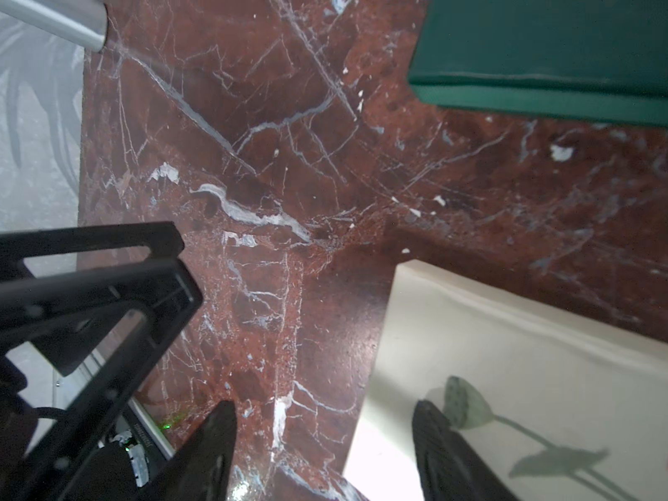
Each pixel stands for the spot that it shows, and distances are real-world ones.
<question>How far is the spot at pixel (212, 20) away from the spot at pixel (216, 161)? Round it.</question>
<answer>0.09 m</answer>
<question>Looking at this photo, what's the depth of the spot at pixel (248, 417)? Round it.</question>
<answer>0.20 m</answer>
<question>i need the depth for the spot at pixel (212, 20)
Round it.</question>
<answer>0.20 m</answer>
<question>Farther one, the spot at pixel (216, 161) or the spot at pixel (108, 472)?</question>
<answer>the spot at pixel (108, 472)</answer>
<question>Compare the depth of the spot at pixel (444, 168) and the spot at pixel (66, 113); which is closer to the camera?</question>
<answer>the spot at pixel (444, 168)</answer>
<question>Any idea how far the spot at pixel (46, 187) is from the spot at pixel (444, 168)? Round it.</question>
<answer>0.54 m</answer>
